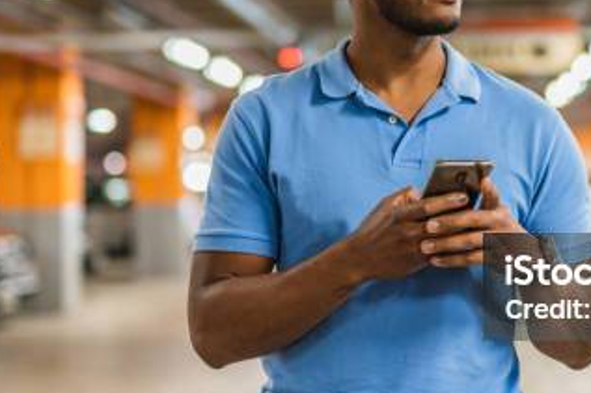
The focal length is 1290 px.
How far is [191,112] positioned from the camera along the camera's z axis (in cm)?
2784

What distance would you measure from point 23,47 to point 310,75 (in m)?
14.6

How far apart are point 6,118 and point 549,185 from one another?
15.9m

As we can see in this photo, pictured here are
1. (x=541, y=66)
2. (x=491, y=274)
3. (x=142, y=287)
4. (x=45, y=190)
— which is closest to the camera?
(x=491, y=274)

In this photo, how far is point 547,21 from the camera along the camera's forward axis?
46.0 feet

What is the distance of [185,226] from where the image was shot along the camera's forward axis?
25552 millimetres

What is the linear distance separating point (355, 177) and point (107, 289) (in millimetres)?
19499

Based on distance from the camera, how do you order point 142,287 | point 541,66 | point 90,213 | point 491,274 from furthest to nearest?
point 90,213 > point 142,287 > point 541,66 > point 491,274

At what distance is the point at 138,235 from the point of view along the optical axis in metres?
25.0

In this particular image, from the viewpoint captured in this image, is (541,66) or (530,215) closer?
(530,215)

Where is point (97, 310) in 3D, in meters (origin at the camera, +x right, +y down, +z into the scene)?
(-2.53, 1.46, 16.84)

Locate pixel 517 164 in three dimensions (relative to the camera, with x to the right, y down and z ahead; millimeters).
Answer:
(305, -43, 1761)

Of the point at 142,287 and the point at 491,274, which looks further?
the point at 142,287

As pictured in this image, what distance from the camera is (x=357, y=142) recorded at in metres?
1.78

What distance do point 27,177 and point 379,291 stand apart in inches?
620

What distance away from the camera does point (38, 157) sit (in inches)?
671

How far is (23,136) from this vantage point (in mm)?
17067

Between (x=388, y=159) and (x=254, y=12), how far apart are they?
42.8 feet

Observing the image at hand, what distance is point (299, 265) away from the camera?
1647 millimetres

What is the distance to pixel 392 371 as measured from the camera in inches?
66.8

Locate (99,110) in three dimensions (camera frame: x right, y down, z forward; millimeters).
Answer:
(-5301, -2334, 35374)

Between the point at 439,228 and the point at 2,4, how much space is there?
1400cm
